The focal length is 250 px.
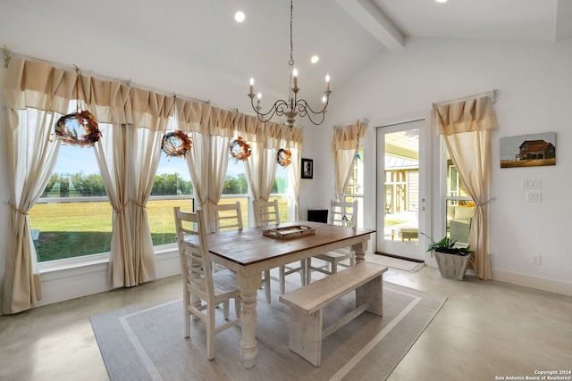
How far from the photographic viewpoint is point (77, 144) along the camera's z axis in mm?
2596

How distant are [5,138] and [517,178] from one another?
18.0ft

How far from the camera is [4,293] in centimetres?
234

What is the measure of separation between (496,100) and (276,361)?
152 inches

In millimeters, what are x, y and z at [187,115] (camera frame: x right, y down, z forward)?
(-1322, -1005, 3396)

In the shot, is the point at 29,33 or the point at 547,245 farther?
the point at 547,245

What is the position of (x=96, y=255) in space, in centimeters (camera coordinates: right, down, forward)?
(-221, 76, 296)

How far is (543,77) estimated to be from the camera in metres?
2.90

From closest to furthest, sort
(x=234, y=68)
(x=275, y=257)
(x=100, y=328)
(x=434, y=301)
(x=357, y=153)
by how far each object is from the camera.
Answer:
(x=275, y=257), (x=100, y=328), (x=434, y=301), (x=234, y=68), (x=357, y=153)

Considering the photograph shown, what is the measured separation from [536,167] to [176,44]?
4.57 meters

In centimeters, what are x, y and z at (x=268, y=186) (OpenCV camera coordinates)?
(-30, -6, 442)

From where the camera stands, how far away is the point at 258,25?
10.6 feet

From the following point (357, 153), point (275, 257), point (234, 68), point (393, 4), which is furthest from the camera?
point (357, 153)

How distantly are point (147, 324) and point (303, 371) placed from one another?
1.44 m

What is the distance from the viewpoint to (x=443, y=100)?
363 centimetres

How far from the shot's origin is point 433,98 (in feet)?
12.3

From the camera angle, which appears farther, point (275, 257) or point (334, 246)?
point (334, 246)

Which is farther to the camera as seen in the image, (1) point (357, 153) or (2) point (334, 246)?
(1) point (357, 153)

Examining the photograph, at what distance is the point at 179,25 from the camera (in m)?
2.97

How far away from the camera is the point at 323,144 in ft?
17.1

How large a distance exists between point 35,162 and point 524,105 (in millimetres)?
5360

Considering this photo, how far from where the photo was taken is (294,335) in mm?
1853

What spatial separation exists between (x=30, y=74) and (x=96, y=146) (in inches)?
31.4
